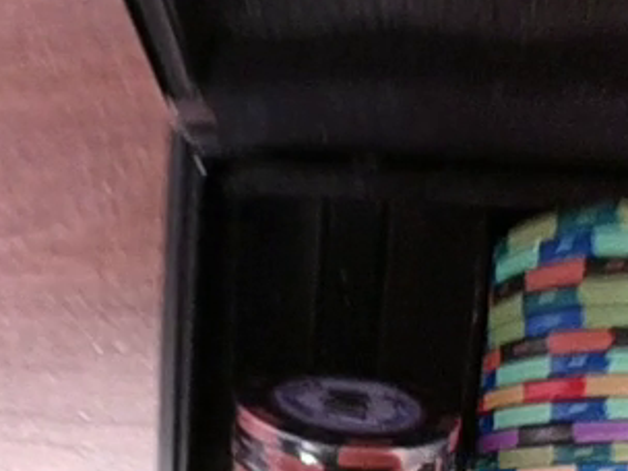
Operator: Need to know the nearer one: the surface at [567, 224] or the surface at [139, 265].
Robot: The surface at [567, 224].
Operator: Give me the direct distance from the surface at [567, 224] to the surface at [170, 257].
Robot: 6.3 cm.
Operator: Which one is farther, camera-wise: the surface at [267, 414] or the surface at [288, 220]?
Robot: The surface at [288, 220].
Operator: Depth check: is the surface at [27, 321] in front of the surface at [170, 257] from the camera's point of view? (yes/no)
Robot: No.
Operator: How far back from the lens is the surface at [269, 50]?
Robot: 9.8 cm.
